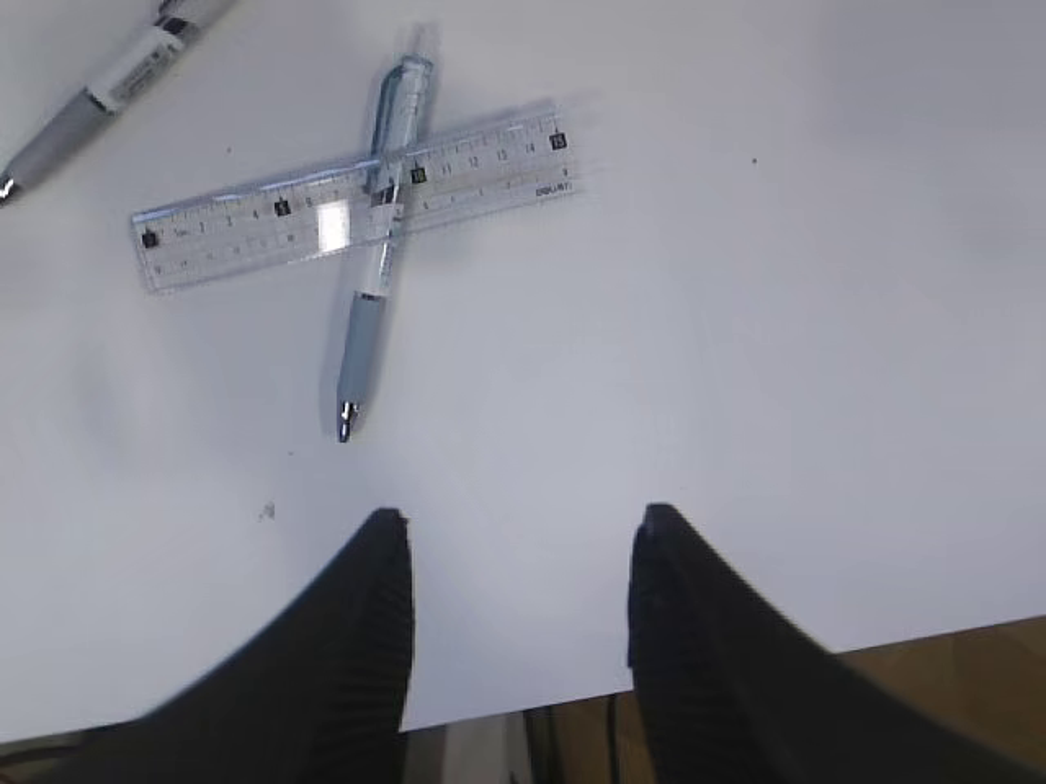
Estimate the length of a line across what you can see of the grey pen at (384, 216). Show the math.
Real size ≈ 13.9 cm
Endpoints: (347, 440), (411, 55)
Apparent size = √((411 - 347)² + (440 - 55)²) = 390 px
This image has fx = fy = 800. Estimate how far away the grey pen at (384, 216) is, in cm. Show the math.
Depth = focal length · real size / apparent size = 800 · 13.9 / 390 = 28.5 cm
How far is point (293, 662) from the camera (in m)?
0.077
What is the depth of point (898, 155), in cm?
29.8
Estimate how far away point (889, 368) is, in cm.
30.8
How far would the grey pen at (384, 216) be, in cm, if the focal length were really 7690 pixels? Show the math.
Depth = focal length · real size / apparent size = 7690 · 13.9 / 390 = 274.1 cm
